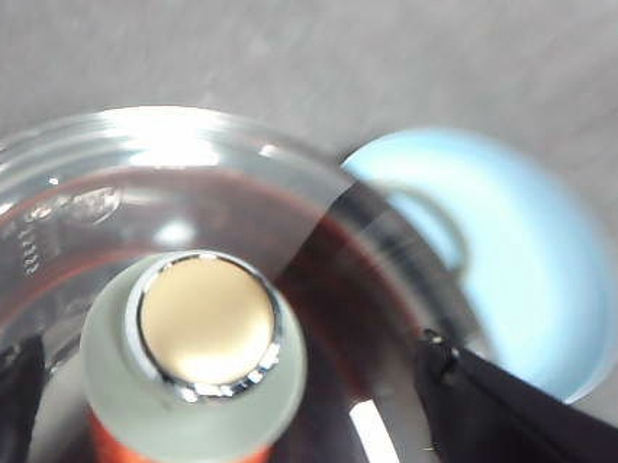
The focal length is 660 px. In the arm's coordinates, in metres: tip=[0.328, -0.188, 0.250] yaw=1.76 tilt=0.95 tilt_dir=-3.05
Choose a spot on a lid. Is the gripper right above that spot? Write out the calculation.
Lid: at (3, 256)
Where the gripper would land: (197, 449)
Error right in the image ≈ -0.079 m
Error up in the image ≈ 0.091 m
Image right, in the arm's axes = (cos(yaw), sin(yaw)) = (cos(1.76), sin(1.76)) = (-0.188, 0.982)
Image up, in the arm's axes = (-sin(yaw), cos(yaw)) = (-0.982, -0.188)
Move = error right × image right + error up × image up = -0.079 × (-0.188, 0.982) + 0.091 × (-0.982, -0.188) = (-0.075, -0.095) m
Target = tip + move = (0.328, -0.188) + (-0.075, -0.095) = (0.253, -0.283) m
Distance to move = √((-0.075)² + (-0.095)²) = 0.121 m
Lined up (within 0.02 m)? 0.121 ≥ 0.02, so no
